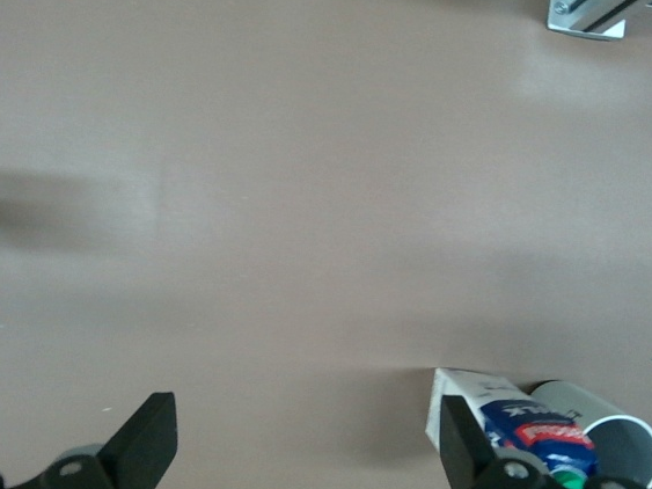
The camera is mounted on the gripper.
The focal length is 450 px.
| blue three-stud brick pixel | no blue three-stud brick visible |
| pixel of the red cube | not found |
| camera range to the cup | 422 mm |
